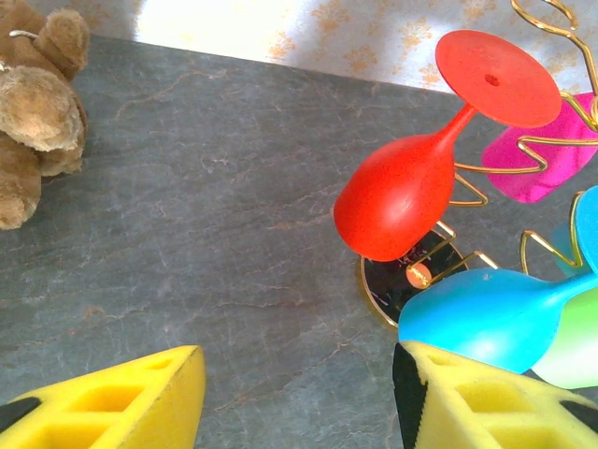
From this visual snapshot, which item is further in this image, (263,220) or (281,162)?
(281,162)

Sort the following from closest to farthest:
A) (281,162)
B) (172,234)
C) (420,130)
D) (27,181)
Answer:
(27,181)
(172,234)
(281,162)
(420,130)

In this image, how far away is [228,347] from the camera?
397 millimetres

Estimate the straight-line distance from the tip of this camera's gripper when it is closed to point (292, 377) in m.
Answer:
0.330

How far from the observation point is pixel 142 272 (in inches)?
16.28

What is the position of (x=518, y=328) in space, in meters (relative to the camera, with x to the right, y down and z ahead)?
(0.134, 0.062, 0.219)

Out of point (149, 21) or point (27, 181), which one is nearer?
point (27, 181)

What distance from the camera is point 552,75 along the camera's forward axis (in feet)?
2.210

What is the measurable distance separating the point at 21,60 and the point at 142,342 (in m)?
0.325

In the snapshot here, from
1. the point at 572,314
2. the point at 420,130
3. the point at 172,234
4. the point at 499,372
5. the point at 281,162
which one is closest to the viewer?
the point at 499,372

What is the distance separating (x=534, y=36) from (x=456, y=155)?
229 millimetres

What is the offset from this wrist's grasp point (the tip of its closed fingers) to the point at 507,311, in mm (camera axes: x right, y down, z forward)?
(128, 18, 127)

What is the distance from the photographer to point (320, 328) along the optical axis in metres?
0.428

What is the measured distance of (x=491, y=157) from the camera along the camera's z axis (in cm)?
39.4

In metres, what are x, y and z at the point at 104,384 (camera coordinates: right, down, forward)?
(-0.038, 0.032, 0.073)

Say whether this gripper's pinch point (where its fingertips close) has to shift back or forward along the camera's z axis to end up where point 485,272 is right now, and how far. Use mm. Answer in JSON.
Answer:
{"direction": "forward", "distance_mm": 144}

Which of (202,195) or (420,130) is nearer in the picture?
(202,195)

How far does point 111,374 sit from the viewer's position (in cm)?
7.5

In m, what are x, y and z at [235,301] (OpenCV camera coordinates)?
(-0.067, 0.087, 0.422)

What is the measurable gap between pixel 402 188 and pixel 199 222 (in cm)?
27.7

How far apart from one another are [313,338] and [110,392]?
366 mm

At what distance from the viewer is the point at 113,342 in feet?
1.227

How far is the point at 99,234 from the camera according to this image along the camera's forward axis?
0.423m

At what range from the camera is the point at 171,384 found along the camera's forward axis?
2.94 inches

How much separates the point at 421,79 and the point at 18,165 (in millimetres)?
627

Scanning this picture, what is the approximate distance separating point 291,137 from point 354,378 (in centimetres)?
34.3

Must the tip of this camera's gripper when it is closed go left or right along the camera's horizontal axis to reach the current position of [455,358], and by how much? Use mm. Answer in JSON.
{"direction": "right", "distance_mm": 34}
